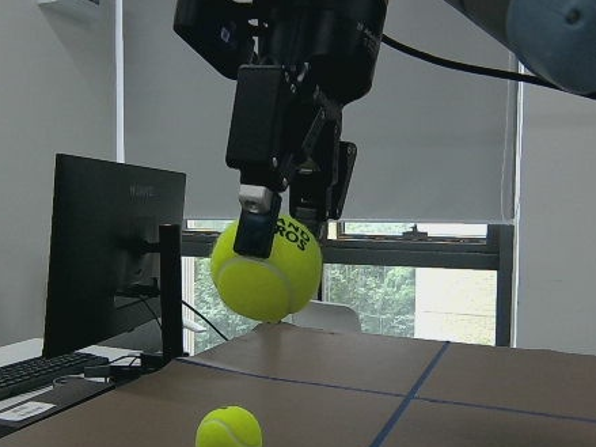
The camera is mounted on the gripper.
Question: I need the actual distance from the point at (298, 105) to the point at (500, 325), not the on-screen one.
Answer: 91.9 inches

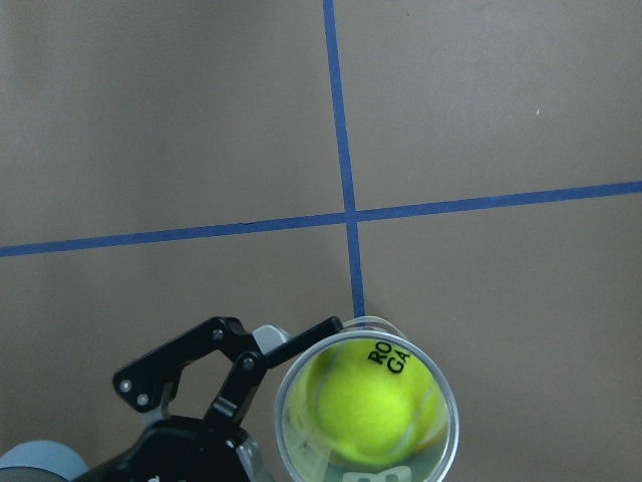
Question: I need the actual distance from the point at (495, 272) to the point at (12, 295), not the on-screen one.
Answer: 18.2 inches

